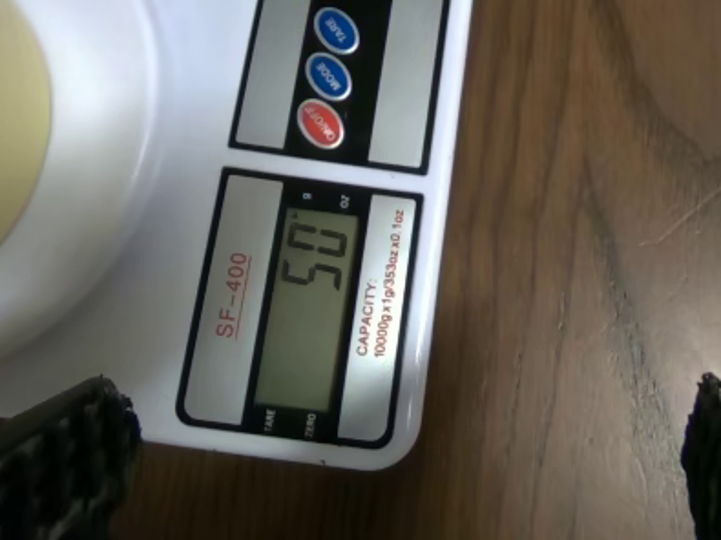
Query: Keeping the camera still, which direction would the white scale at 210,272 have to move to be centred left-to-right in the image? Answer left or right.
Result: right
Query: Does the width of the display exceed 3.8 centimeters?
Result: No
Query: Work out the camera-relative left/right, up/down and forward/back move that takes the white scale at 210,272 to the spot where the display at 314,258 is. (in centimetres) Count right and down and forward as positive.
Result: [+2.7, -0.4, +0.2]
